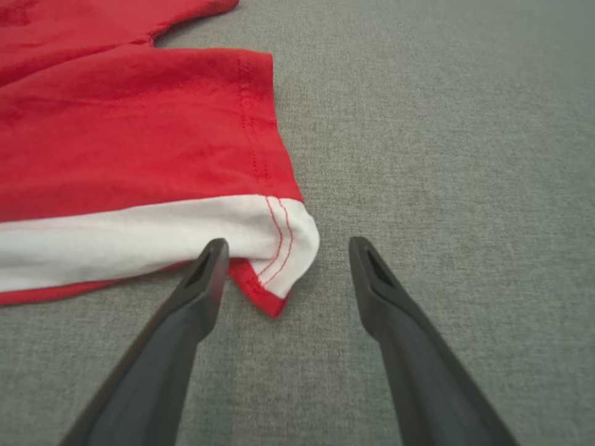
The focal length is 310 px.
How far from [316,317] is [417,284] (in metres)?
0.043

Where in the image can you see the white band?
(66,248)

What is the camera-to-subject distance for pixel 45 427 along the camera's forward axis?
0.089m

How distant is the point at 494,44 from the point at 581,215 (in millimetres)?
165

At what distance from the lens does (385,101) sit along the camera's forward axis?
0.595ft

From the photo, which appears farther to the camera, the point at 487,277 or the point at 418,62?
the point at 418,62

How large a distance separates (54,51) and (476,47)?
11.02 inches

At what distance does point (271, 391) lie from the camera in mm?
101

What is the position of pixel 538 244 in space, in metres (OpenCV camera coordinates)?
(0.105, 0.010, 0.138)

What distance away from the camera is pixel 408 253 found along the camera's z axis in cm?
13.0

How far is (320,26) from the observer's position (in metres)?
0.232

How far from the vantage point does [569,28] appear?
277mm

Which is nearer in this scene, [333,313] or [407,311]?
[407,311]

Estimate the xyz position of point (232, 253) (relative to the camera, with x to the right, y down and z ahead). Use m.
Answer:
(-0.024, 0.011, 0.112)

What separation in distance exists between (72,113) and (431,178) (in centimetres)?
17.4

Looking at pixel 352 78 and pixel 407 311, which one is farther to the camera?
pixel 352 78

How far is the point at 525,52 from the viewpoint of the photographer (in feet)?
0.784

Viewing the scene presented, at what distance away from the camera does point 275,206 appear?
0.366 ft
